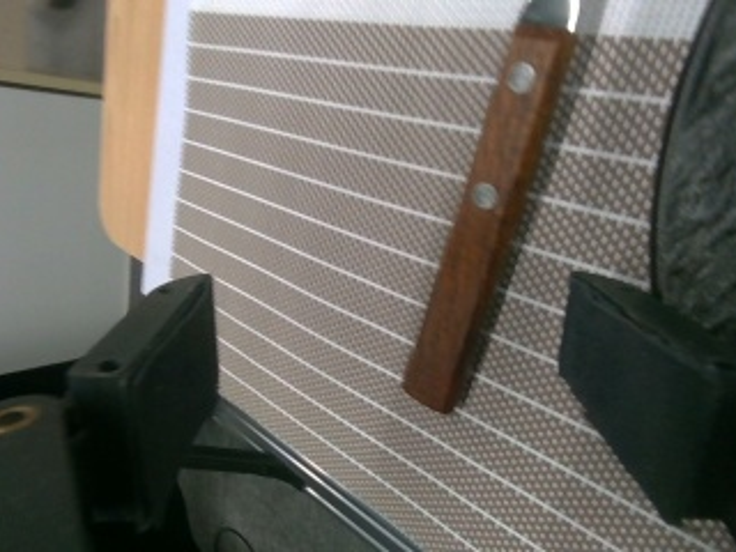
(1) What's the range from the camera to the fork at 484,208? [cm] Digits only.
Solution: 12.1
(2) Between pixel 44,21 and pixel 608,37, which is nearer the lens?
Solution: pixel 608,37
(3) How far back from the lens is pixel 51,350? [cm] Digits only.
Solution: 117.0
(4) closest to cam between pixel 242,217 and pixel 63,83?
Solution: pixel 242,217
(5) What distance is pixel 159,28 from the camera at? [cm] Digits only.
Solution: 23.9
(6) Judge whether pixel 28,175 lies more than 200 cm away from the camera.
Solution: No.
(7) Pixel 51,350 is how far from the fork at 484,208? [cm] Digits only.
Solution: 133.5
